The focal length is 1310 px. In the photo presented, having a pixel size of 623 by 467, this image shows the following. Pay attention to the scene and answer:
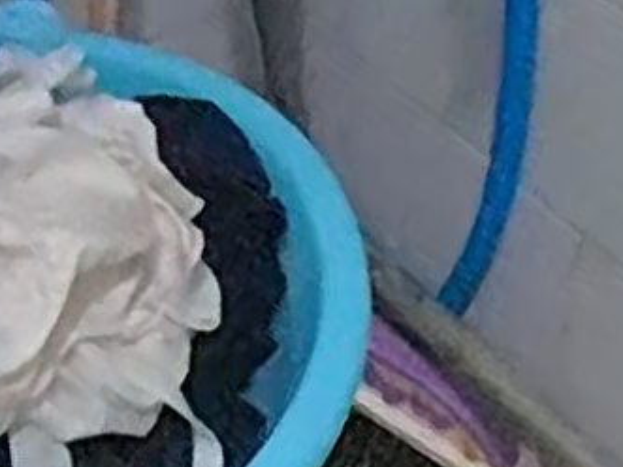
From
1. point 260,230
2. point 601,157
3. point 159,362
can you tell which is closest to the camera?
point 159,362

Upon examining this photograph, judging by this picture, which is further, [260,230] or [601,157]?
[601,157]

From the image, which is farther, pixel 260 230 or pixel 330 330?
pixel 260 230

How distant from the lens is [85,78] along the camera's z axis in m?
0.558

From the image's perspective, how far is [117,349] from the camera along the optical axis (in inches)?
19.48

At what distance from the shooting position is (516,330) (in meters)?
0.806

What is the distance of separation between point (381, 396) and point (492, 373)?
3.69 inches

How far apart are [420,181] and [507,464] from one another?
0.632 ft

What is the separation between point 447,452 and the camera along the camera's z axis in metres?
0.881

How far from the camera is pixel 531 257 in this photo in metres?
0.778

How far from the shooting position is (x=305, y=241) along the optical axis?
58.1 centimetres

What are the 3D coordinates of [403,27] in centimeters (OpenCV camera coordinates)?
(5.8, -12.9, 81.7)

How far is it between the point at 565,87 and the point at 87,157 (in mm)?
290

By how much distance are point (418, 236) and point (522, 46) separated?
0.621 ft

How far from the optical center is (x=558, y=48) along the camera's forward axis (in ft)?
2.236

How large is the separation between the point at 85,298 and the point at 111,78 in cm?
12.5

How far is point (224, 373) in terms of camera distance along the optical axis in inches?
23.94

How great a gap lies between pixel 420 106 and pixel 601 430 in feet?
0.737

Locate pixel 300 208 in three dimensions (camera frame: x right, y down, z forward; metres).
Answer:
(-0.005, -0.012, 0.589)

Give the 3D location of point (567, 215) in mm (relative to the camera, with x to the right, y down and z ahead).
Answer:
(143, -10, 738)

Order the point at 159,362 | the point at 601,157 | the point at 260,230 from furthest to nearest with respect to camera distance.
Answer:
the point at 601,157, the point at 260,230, the point at 159,362

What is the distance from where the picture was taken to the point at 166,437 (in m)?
0.526
